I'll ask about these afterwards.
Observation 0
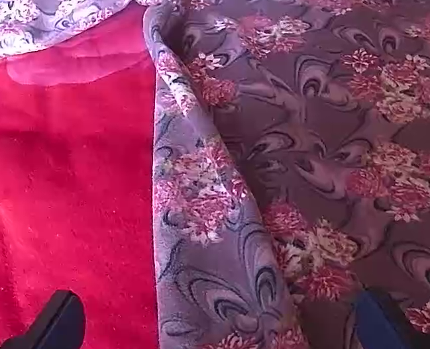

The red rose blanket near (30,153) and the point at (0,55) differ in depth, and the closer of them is the red rose blanket near (30,153).
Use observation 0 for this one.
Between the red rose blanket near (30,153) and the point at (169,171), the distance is 10.2 cm.
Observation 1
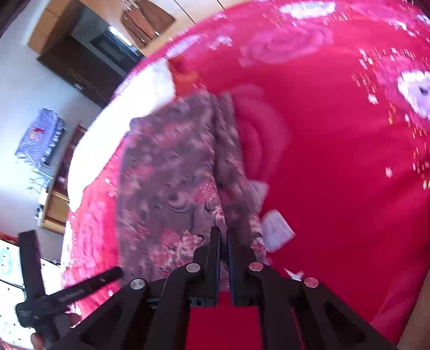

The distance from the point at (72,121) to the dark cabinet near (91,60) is 129.2 cm.
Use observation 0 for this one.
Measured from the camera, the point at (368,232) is 19.0 cm away.
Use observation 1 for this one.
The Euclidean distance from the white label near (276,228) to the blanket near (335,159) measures 9.6 cm.
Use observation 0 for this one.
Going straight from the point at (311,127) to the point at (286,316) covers 11.3 cm.
